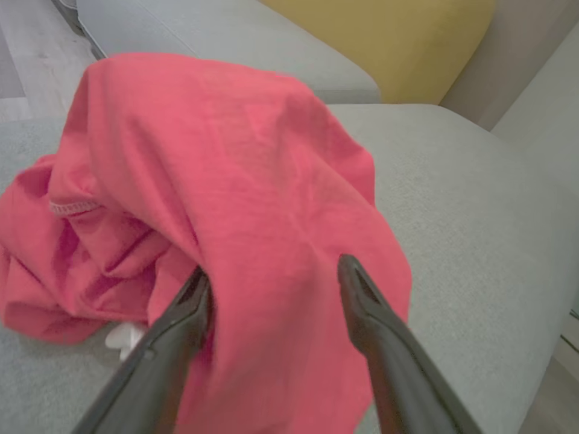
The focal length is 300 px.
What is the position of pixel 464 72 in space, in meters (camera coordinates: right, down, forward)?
(0.565, -0.468, 0.990)

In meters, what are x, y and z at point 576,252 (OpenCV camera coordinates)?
(0.449, 0.055, 0.482)

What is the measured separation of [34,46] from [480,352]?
71.97 inches

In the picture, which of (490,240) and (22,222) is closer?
(22,222)

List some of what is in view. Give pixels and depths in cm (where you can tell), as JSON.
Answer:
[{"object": "yellow cushion", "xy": [390, 43], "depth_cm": 91.2}, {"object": "red clothing", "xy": [227, 157]}, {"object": "seat", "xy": [480, 198], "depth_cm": 50.0}]

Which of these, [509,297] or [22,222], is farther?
[509,297]

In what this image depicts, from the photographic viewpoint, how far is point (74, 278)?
5.96 inches

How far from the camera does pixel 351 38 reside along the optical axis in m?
1.00

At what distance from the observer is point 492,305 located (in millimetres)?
320

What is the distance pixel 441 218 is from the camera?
1.363 feet

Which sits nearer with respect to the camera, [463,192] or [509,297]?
[509,297]

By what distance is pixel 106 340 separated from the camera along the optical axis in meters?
0.17

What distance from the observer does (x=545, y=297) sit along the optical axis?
36.2 cm

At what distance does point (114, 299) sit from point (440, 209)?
419 millimetres

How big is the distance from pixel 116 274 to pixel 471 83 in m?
1.17

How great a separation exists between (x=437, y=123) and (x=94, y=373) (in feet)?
2.63

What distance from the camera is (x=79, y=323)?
0.569ft

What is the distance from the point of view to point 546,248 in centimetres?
45.0
